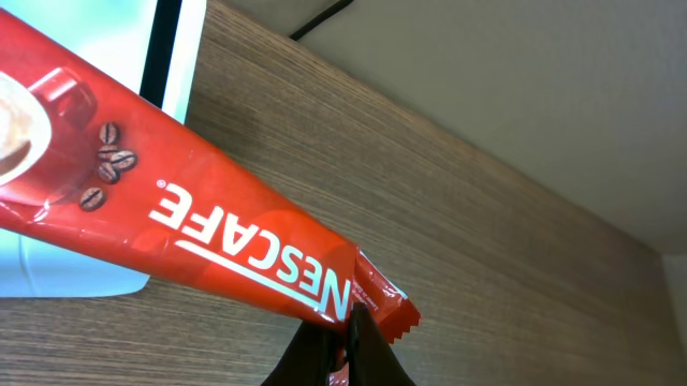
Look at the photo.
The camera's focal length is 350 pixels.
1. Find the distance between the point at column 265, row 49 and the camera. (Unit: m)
0.233
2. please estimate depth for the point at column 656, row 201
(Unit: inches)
16.8
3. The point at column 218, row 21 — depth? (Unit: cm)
21.8
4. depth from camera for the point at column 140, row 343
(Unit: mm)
149
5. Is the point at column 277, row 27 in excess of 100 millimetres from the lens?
Yes
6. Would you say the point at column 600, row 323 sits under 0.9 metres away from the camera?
Yes
